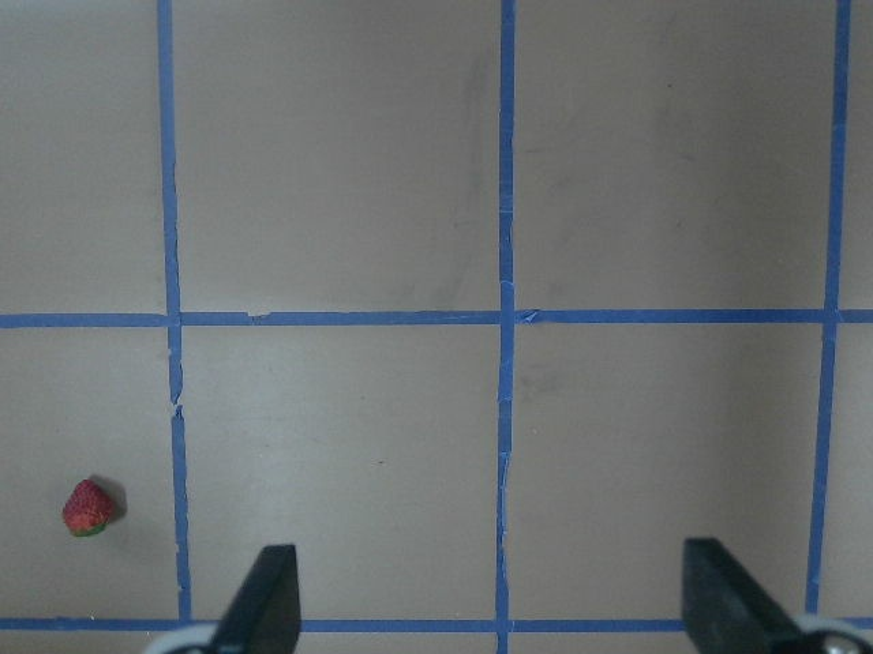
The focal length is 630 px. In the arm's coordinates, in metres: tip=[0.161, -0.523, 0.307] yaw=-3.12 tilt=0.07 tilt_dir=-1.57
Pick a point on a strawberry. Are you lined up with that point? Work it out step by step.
Strawberry: at (89, 507)
Spot straight below the gripper: (459, 395)
Offset right in the image ≈ -0.267 m
Offset up in the image ≈ -0.072 m
Image right, in the arm's axes = (cos(yaw), sin(yaw)) = (cos(-3.12), sin(-3.12)) = (-1.000, -0.022)
Image up, in the arm's axes = (-sin(yaw), cos(yaw)) = (0.022, -1.000)
Move = offset right · image right + offset up · image up = -0.267 · (-1.000, -0.022) + (-0.072) · (0.022, -1.000) = (0.265, 0.078) m
Target = tip + move = (0.161, -0.523) + (0.265, 0.078) = (0.426, -0.445) m
Length of the move = √(0.265² + 0.078²) = 0.276 m
Lined up (within 0.02 m)? 0.276 ≥ 0.02, so no
